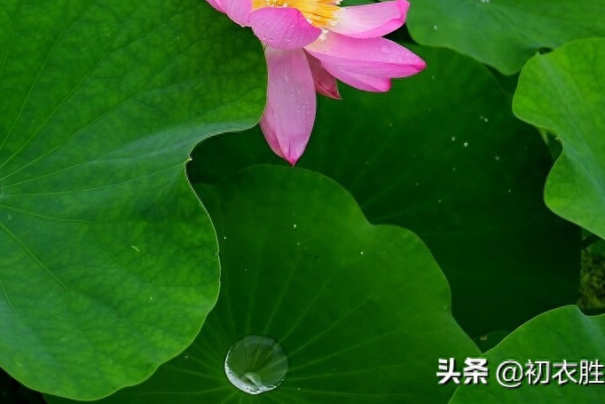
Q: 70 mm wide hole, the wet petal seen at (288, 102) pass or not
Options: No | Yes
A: Yes
